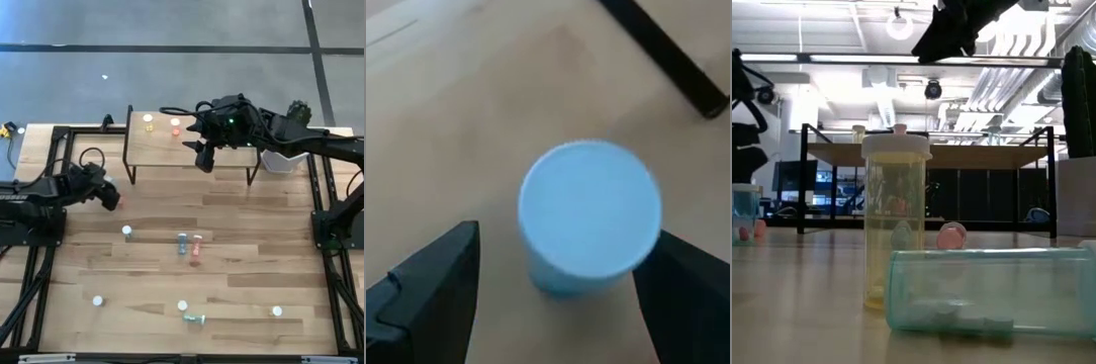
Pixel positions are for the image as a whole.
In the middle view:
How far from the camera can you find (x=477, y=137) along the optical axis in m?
0.149

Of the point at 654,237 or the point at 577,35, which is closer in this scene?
the point at 654,237

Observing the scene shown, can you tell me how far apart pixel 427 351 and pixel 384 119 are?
0.107 metres

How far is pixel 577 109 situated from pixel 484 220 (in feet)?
0.168

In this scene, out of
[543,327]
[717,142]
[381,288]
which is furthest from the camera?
[717,142]

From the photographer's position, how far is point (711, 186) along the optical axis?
14.7cm

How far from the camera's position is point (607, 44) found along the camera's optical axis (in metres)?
0.163

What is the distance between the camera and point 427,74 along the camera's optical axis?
15.6 cm

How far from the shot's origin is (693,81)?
158 mm

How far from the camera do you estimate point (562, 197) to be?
0.080 m

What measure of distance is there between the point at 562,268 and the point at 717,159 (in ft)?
0.312

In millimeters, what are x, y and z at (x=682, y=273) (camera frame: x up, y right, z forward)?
(-17, 25, 82)

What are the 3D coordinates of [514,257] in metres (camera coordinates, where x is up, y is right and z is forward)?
(-0.024, -0.011, 0.137)

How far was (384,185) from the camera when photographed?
0.142m

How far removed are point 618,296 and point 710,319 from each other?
0.062m

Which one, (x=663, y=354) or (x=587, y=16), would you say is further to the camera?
(x=587, y=16)

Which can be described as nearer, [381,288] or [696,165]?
[381,288]

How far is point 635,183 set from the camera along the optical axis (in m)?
0.081

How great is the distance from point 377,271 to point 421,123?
5.2cm

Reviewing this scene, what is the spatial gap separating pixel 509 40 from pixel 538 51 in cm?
1.2

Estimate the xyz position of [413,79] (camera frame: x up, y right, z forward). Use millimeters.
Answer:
(37, -49, 155)

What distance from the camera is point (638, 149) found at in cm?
15.0

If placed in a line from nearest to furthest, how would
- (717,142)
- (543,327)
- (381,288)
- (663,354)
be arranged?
1. (381,288)
2. (663,354)
3. (543,327)
4. (717,142)
